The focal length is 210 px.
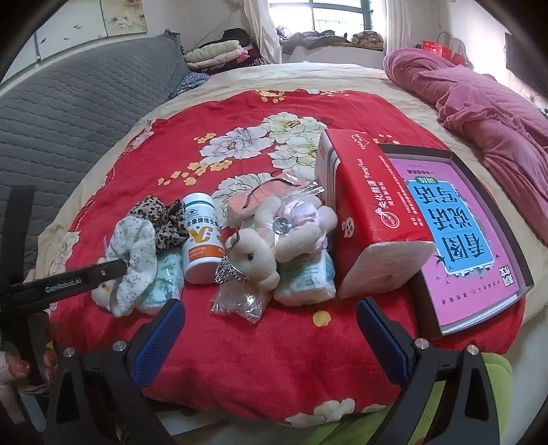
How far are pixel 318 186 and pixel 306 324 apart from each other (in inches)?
5.59

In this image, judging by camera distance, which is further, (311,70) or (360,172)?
(311,70)

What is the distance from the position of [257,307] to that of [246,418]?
0.117 metres

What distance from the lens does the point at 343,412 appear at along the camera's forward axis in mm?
146

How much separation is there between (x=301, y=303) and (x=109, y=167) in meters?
0.690

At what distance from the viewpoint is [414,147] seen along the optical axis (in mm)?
291

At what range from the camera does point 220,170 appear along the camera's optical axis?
34.2 centimetres

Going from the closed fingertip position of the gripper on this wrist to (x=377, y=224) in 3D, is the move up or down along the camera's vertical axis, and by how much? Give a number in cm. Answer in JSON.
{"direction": "up", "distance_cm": 4.7}

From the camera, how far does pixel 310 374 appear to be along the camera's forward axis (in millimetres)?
151

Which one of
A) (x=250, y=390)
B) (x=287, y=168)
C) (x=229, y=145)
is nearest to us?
(x=250, y=390)

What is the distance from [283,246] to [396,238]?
0.084m

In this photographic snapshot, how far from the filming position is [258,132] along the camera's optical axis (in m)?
0.421

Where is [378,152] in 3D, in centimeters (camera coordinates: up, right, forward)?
(9.7, 11.9, 19.9)

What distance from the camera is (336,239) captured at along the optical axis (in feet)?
0.601

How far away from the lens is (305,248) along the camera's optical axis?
154mm

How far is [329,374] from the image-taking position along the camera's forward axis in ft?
0.490

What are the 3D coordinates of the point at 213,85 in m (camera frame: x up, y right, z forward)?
(0.862, -0.325, 0.917)

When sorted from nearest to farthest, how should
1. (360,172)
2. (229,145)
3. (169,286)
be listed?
(360,172) → (169,286) → (229,145)

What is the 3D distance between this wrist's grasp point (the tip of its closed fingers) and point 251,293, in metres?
0.046

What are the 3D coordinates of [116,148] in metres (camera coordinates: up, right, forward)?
(0.352, -0.601, 0.593)

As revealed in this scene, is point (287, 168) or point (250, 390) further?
point (287, 168)

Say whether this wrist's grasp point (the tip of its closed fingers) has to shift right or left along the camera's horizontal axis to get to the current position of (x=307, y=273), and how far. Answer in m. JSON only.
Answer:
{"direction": "right", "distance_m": 0.028}

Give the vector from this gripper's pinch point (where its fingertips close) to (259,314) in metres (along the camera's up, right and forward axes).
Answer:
(-0.026, -0.011, 0.038)

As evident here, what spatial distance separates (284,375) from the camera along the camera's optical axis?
0.492 feet

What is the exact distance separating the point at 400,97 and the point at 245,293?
0.946 m

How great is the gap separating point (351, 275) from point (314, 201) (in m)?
0.073

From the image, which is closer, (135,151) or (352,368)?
(352,368)
